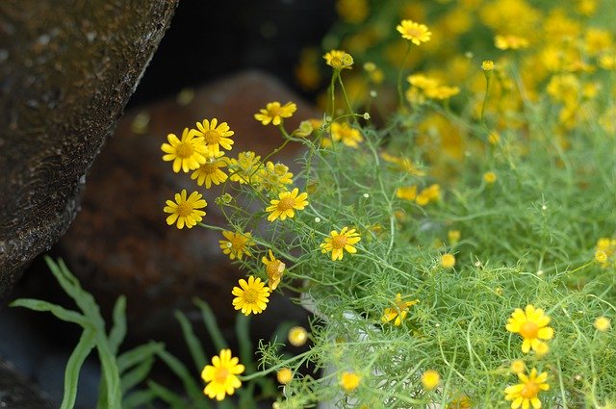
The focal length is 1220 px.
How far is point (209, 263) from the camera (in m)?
0.71
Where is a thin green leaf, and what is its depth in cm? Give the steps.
Pixel: (52, 310)
Edge pixels: (15, 299), (91, 325)
Size in the image = √((91 − 15)² + (325 − 299)²) = 80 px
Physical size ≈ 3.7 cm
Depth = focal length × physical size / size in the image = 1220 × 3.7 / 80 = 56.4 cm
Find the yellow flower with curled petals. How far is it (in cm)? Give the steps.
Pixel: (222, 375)
Edge pixels: (212, 398), (230, 349)
Size in the image = √((230 − 212)² + (398 − 349)²) = 52 px
Physical size ≈ 2.1 cm
Depth = focal length × physical size / size in the image = 1220 × 2.1 / 52 = 49.3 cm
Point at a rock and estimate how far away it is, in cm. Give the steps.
Pixel: (139, 217)
Edge pixels: (129, 334), (239, 74)
Size in the image = √((239 − 129)² + (334 − 74)²) = 282 px
Physical size ≈ 16.8 cm
Depth = focal length × physical size / size in the image = 1220 × 16.8 / 282 = 72.7 cm
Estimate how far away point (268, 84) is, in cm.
81.6
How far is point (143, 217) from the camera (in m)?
0.74
